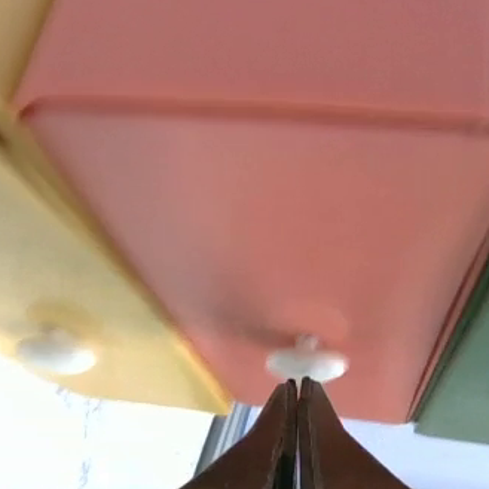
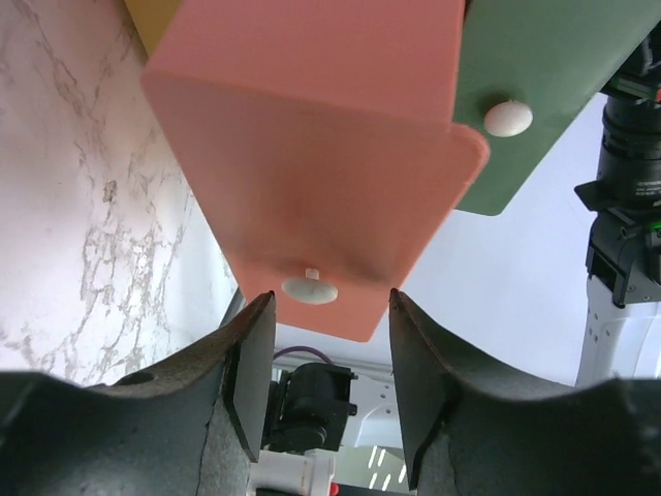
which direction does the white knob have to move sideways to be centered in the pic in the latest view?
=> left
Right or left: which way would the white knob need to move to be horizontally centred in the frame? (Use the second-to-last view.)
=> right
